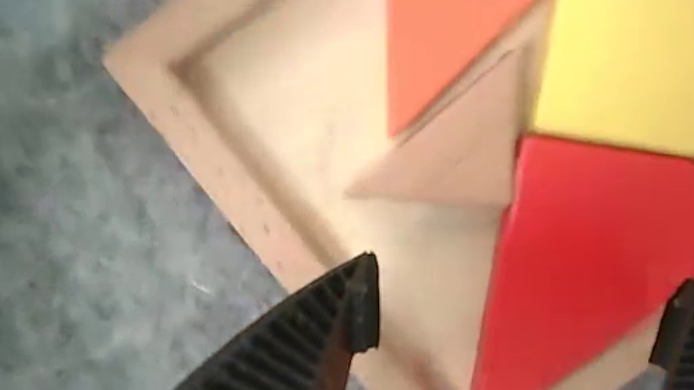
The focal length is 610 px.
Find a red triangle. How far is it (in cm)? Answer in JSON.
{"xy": [613, 261], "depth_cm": 13.3}
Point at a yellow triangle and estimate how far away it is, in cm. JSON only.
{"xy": [654, 32], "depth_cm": 12.7}
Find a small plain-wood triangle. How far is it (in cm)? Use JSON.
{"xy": [452, 159], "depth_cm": 13.1}
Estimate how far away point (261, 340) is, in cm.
9.6
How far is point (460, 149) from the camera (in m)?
0.131
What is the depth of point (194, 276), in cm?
13.9
